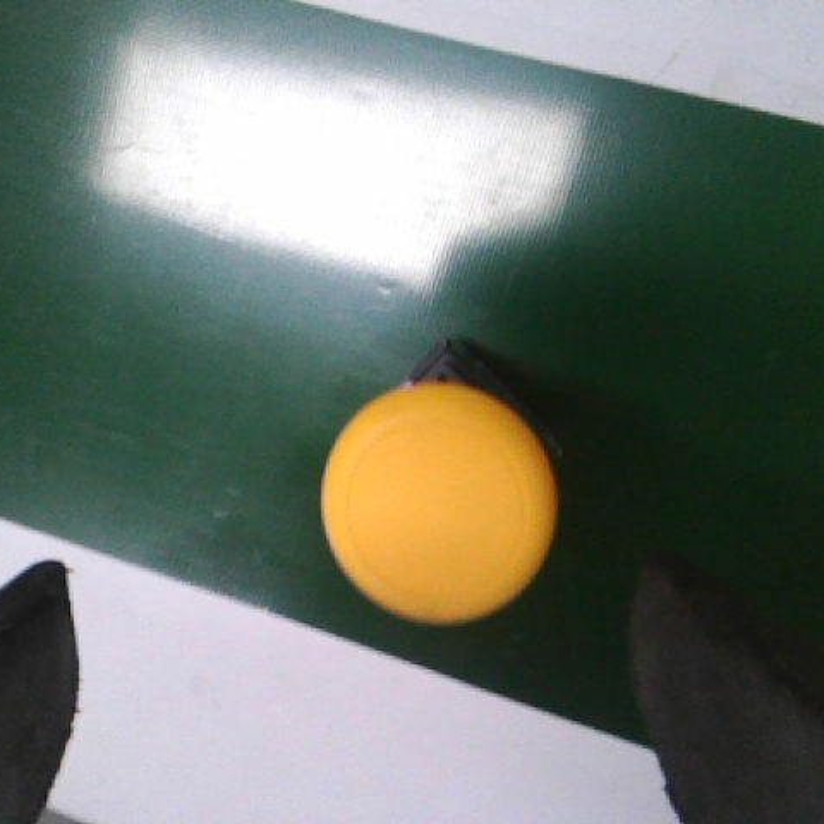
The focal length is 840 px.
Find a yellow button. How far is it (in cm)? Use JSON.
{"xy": [436, 488], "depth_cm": 13.7}
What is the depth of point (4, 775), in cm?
9.4
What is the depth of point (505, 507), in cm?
13.5
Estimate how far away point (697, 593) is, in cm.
10.1
